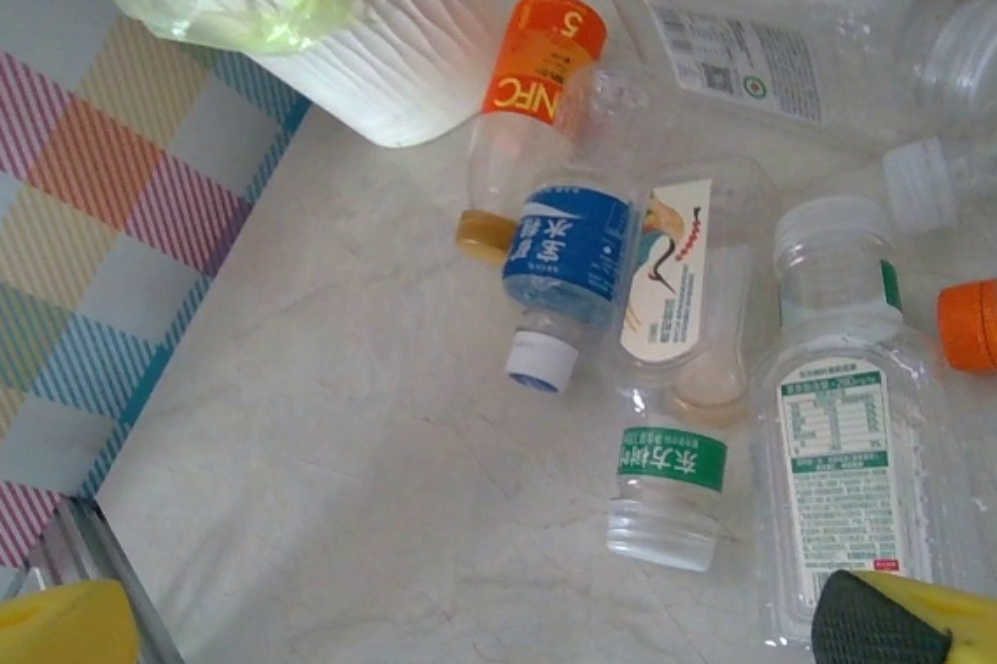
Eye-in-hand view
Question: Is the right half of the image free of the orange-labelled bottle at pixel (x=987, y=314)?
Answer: No

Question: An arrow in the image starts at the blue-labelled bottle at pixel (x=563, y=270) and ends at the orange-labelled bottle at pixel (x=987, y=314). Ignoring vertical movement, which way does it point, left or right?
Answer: Right

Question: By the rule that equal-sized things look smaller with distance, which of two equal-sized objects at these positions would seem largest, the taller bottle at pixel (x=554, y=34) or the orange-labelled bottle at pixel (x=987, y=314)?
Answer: The orange-labelled bottle

